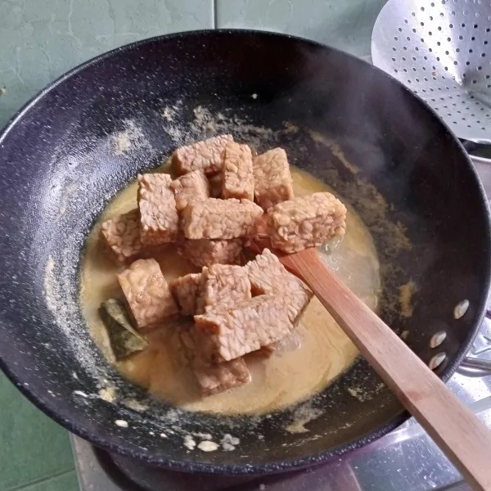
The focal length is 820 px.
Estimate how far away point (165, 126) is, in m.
0.580
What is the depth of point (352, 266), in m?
0.555
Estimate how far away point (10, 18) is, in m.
0.512
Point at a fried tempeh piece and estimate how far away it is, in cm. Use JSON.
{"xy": [245, 326], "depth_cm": 47.5}
